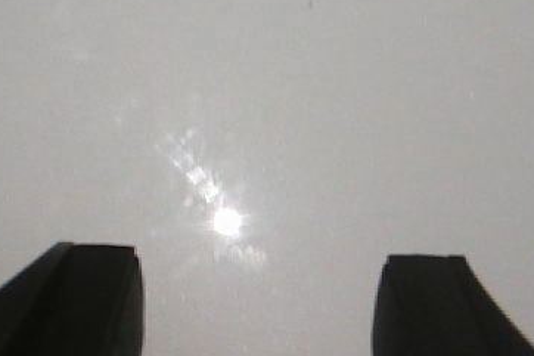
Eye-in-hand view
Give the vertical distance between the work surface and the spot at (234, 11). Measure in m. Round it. 0.00 m
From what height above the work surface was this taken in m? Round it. 0.38 m
